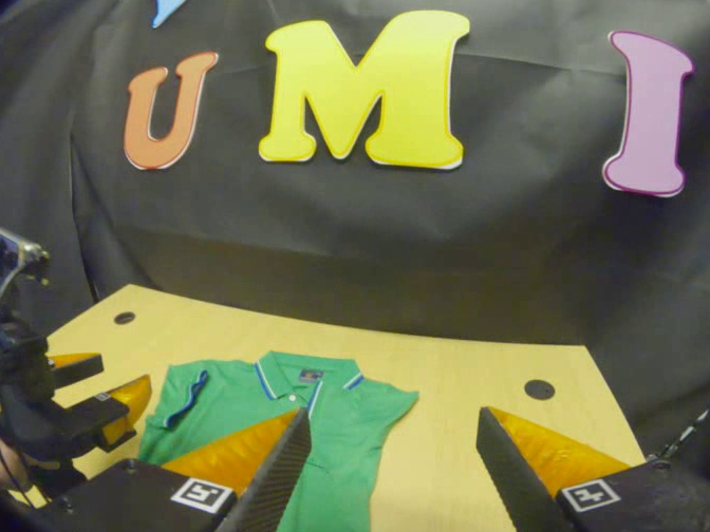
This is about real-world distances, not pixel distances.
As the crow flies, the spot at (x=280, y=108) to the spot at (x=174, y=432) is 58 centimeters.
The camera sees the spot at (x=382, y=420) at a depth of 42 centimeters.
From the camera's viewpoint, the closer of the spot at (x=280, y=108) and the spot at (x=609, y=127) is the spot at (x=609, y=127).
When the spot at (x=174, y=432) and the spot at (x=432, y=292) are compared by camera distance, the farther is the spot at (x=432, y=292).
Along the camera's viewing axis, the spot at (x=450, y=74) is 41 centimeters out.
